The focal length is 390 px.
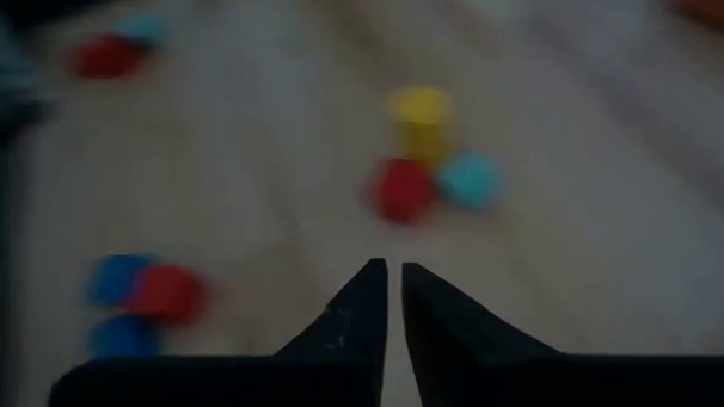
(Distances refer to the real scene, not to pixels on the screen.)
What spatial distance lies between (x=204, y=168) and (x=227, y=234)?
68 millimetres

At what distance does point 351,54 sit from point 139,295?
261 mm

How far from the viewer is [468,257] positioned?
24.2 centimetres

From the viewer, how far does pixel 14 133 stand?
37.9 cm

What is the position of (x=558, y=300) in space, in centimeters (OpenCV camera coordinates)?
(11.3, 5.6, 22.1)

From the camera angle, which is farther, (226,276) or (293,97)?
(293,97)

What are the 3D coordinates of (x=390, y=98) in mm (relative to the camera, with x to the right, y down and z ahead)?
(23, -86, 320)

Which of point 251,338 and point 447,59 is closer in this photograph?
point 251,338

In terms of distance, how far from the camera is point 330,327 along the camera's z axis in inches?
2.62

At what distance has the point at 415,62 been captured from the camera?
33.7 centimetres

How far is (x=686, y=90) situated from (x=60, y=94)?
22.04 inches

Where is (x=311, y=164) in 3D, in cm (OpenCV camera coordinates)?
(-3.9, -3.0, 30.0)

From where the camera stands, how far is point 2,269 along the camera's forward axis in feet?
0.973

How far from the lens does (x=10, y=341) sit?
264 millimetres

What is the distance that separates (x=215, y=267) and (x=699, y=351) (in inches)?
11.26

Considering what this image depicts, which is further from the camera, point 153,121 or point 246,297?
point 153,121

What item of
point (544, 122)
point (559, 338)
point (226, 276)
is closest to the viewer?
point (559, 338)

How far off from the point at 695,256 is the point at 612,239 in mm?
43

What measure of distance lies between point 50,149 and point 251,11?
0.240 m

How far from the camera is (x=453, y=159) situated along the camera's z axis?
0.280m

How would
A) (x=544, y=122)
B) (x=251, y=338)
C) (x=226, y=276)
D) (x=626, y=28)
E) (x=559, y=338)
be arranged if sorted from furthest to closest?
(x=626, y=28) → (x=544, y=122) → (x=226, y=276) → (x=251, y=338) → (x=559, y=338)

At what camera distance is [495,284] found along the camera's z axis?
23.1cm

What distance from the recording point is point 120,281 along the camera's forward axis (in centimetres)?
24.2
